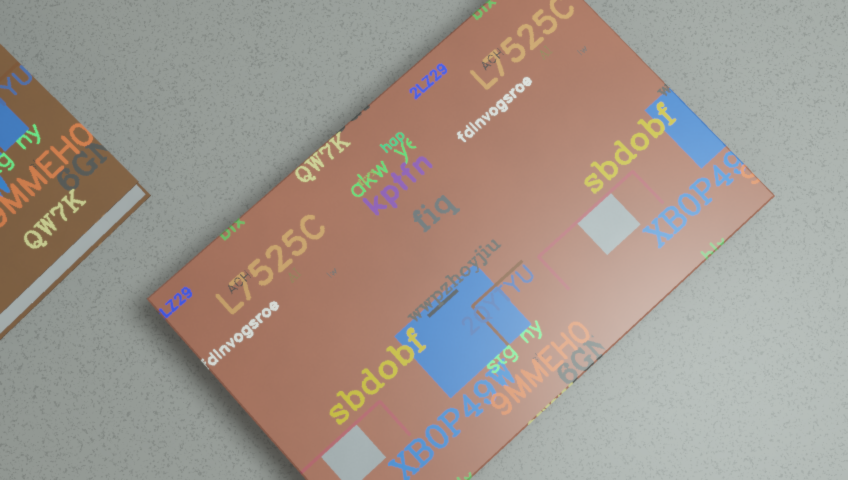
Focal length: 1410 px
How far is the spot at pixel 47,266 away from the spot at pixel 642,462 in mm?
=> 274
Report the depth value at the spot at pixel 353,326. (in mm)
=> 607
Checking: how far is the spot at pixel 473,149 from my camera right now in mm?
=> 621
Say how far the spot at pixel 353,326 is from the spot at pixel 473,149. (in mm)
=> 94
Depth reading at the spot at pixel 532,34 in mm?
=> 631
